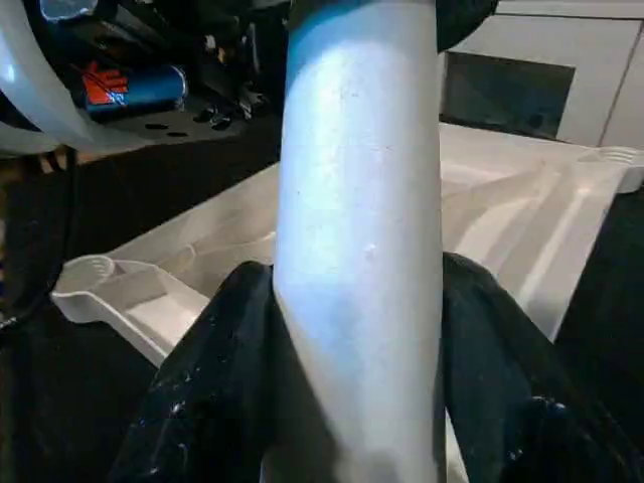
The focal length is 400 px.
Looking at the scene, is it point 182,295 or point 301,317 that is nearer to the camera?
point 301,317

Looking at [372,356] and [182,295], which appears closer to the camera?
[372,356]

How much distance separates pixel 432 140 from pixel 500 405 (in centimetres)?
5.9

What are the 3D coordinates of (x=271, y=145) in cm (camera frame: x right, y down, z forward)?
(-7.3, -14.9, 60.2)

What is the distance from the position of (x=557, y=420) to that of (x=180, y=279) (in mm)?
304

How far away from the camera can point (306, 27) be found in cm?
10.1

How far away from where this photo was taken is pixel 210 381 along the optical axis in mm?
63

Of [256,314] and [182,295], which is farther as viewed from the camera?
[182,295]

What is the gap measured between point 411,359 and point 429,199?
0.036m

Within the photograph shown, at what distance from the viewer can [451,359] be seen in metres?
0.084

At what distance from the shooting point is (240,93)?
0.132 m

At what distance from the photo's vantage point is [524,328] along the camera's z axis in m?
0.071

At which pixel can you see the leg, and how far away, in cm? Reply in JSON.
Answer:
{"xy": [361, 252], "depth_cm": 8.4}

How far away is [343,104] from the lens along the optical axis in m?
0.091

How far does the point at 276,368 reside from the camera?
0.088m

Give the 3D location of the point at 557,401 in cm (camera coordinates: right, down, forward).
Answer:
(3.5, 2.3, 5.8)

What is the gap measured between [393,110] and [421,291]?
41 mm

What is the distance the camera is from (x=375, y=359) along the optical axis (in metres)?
0.080
